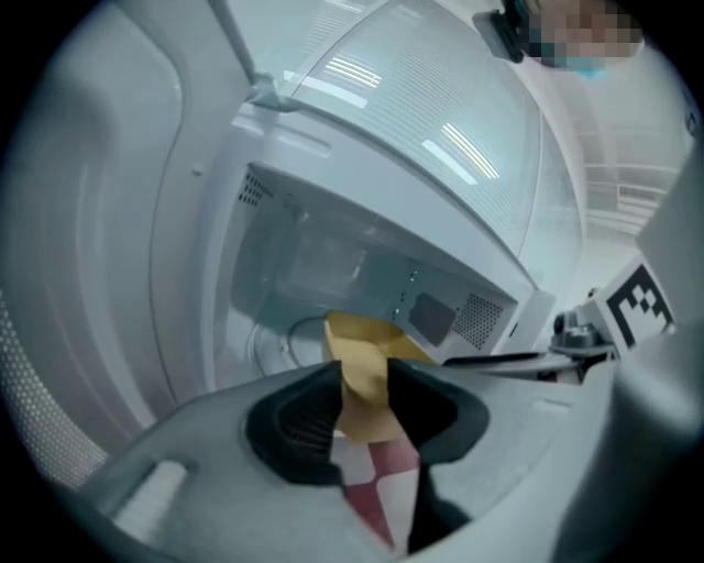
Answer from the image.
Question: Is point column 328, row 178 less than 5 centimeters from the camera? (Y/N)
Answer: N

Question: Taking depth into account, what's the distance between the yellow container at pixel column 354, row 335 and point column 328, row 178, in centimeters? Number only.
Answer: 16.6

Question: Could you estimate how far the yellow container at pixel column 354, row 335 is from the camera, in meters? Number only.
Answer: 0.191

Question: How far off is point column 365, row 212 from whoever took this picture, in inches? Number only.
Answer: 3.7

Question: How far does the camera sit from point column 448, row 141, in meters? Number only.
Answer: 0.424

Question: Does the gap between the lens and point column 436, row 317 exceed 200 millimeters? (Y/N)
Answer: Y

